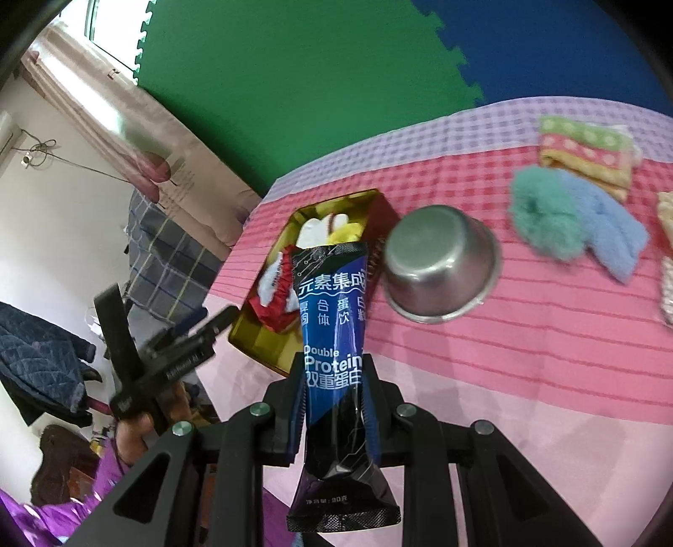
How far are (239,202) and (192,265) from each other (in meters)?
0.371

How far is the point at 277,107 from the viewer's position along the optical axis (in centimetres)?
52.2

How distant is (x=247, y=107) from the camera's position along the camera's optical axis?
0.545 m

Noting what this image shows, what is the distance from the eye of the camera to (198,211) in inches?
28.41

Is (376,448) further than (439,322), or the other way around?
(439,322)

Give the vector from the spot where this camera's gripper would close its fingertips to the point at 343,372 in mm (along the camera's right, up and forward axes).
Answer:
(4, 2, -27)

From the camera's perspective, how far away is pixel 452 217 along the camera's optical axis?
20.1cm

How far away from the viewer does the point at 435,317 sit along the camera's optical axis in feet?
0.697

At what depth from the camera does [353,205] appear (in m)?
0.337

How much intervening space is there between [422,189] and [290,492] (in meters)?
0.394

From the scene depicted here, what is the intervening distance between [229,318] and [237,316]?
0.035ft

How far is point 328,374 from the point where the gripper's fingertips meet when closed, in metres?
0.028

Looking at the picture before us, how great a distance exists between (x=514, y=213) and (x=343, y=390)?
0.676 feet

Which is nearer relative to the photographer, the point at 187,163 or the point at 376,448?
the point at 376,448

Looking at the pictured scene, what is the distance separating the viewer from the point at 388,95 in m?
0.390

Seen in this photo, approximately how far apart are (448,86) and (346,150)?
0.928 ft

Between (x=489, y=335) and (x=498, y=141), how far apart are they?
275 millimetres

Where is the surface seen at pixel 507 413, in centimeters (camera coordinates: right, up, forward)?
(12.2, -8.7, 13.2)

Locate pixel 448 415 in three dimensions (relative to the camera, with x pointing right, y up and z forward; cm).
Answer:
(8.7, -9.5, 16.1)

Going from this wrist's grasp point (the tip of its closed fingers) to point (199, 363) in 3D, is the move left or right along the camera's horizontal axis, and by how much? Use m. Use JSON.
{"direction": "left", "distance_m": 0.119}

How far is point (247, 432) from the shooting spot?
2.55 inches

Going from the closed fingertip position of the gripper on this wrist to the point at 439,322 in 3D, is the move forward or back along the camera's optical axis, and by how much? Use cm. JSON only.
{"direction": "forward", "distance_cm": 7.9}

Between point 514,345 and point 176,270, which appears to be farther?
point 176,270

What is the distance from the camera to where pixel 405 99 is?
383 millimetres

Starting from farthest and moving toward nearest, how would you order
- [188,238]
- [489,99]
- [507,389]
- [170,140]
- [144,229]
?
[188,238] > [144,229] > [170,140] > [489,99] > [507,389]

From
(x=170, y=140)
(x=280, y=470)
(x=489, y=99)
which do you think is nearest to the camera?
(x=280, y=470)

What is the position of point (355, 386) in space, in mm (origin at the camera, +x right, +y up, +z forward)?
(10, -40, 101)
